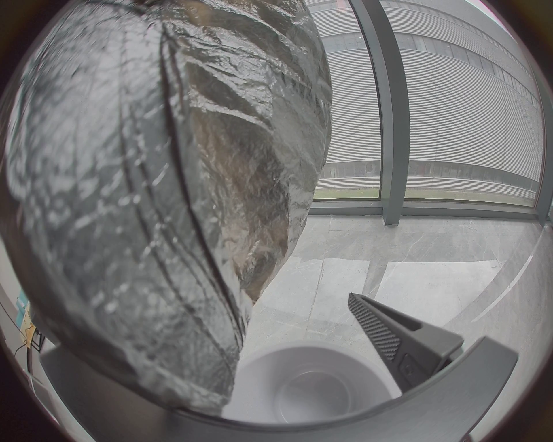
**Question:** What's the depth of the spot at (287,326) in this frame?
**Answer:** 377 millimetres

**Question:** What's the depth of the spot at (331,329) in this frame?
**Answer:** 336 millimetres

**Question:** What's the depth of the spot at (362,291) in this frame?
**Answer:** 397 millimetres

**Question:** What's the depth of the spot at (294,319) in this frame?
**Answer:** 389 millimetres

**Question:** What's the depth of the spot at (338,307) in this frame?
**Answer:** 385 millimetres

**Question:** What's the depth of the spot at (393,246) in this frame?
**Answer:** 493 millimetres

